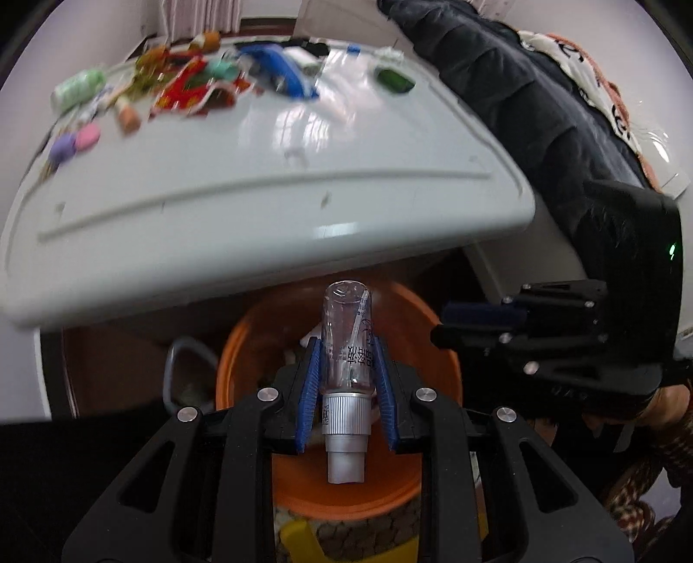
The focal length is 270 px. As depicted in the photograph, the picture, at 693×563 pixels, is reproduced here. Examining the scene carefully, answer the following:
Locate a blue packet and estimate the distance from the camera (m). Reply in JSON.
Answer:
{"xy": [282, 72], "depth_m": 0.227}

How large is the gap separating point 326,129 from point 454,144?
0.170 meters

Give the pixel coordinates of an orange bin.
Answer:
(307, 485)

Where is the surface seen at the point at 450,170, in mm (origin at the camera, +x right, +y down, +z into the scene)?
(112, -121, 260)

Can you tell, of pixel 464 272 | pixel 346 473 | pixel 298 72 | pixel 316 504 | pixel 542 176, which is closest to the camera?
pixel 346 473

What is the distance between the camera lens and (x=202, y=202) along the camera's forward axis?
163 millimetres

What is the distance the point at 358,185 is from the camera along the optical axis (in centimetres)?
20.9

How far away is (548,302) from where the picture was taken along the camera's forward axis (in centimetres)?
14.5

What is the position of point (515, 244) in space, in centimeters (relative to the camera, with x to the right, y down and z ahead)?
(32.3, -7.0, 44.0)

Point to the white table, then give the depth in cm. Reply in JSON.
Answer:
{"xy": [260, 204], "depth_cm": 17.6}

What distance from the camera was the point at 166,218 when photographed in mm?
150

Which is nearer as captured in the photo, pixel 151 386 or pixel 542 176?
pixel 542 176

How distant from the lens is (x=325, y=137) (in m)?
0.227

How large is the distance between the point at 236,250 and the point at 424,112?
0.326 metres

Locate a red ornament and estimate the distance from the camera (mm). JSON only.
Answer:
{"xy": [191, 85], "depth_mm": 195}

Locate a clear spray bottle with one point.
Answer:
[348,342]

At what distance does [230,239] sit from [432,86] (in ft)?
1.475

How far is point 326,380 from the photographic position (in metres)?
0.104

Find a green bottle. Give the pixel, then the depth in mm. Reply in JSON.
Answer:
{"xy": [394, 80], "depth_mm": 308}

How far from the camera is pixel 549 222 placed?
35.0 cm

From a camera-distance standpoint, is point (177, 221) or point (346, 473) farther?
point (177, 221)

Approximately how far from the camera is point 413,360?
30.0cm

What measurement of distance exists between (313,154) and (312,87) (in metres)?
0.127
